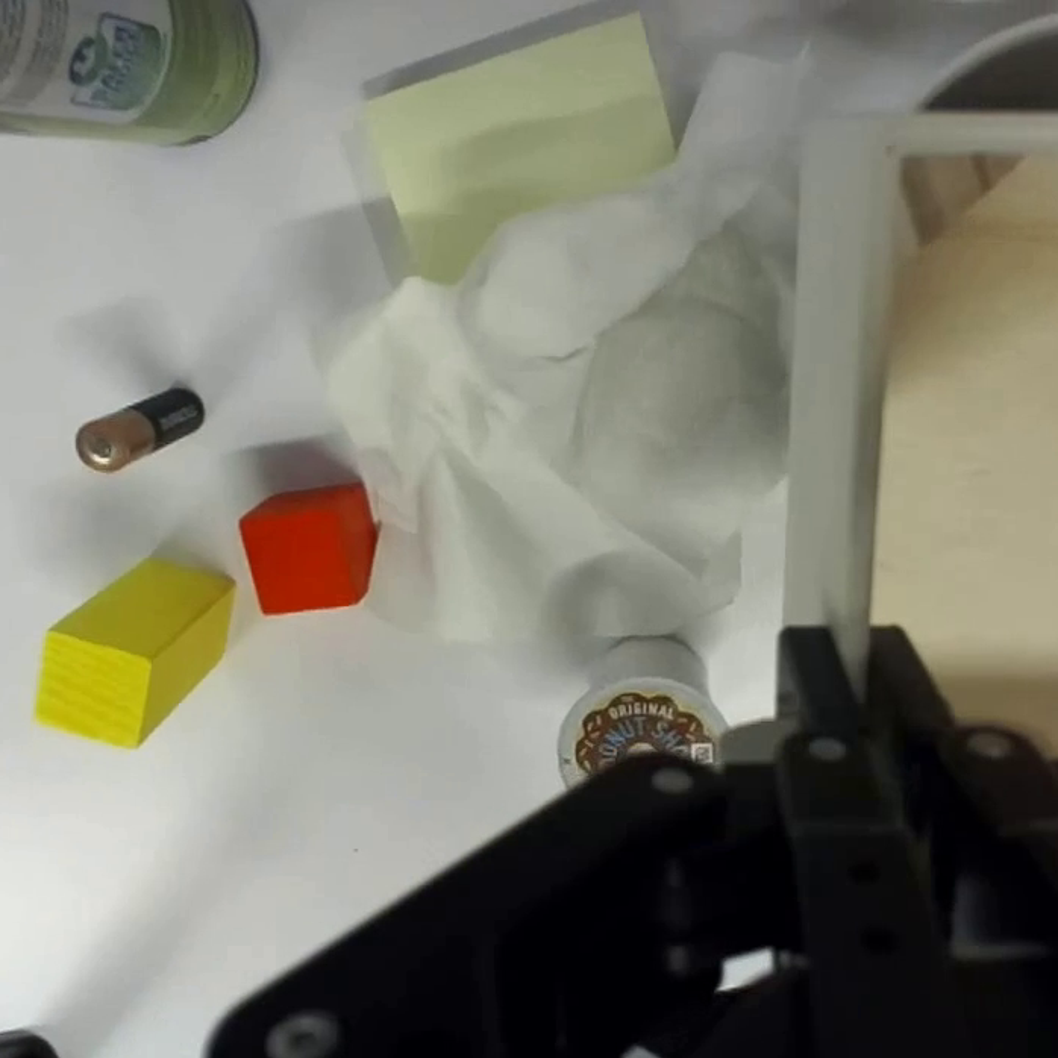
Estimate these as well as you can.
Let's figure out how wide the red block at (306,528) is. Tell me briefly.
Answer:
3.5 cm, roughly.
